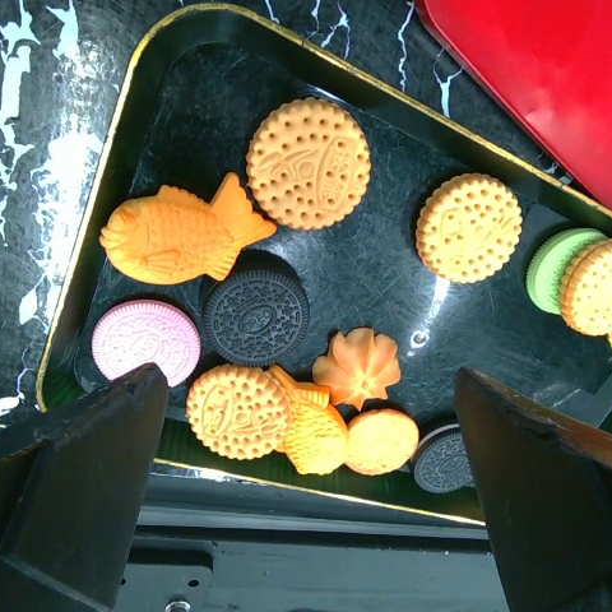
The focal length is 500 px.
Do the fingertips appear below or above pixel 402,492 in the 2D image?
above
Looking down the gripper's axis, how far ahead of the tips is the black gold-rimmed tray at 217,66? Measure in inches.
4 in
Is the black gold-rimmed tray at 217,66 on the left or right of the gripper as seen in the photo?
left
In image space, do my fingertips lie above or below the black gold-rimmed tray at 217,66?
below
